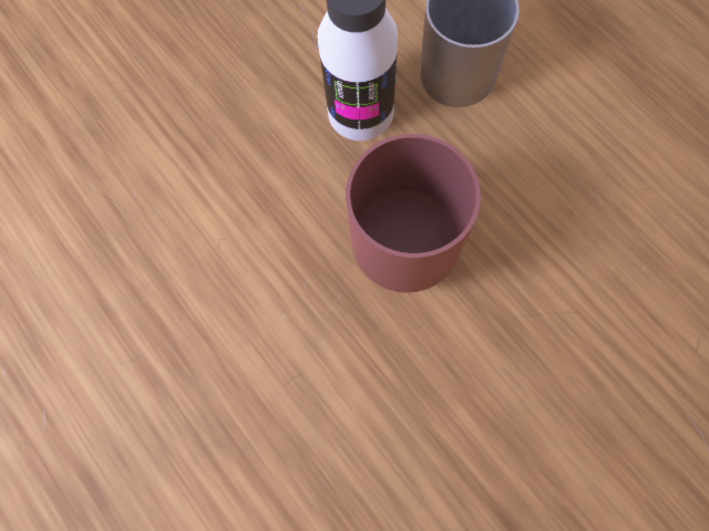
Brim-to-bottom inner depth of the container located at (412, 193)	6.8 cm
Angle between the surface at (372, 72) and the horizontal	89°
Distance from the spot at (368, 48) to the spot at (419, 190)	9.9 cm
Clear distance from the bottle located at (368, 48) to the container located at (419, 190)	3.9 cm
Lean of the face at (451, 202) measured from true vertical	1°
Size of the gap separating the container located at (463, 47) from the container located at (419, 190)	6.3 cm
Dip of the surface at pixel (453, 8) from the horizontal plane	89°
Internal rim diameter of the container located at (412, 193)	6.4 cm
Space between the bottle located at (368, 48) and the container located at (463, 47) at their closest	2.2 cm
